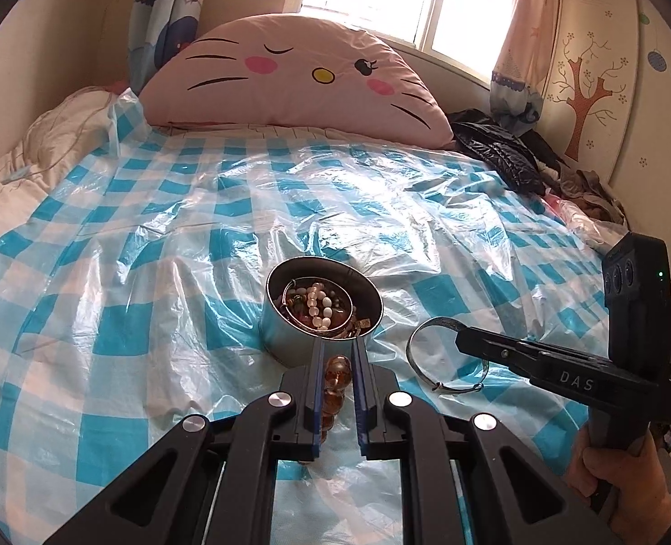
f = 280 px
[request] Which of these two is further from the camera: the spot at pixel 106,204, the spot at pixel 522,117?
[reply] spot at pixel 522,117
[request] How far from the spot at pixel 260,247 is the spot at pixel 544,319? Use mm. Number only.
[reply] 385
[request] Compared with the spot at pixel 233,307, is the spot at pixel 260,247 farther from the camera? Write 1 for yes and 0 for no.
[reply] 1
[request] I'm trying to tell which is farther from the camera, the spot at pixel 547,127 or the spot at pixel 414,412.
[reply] spot at pixel 547,127
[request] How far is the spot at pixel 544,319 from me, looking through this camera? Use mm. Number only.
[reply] 301
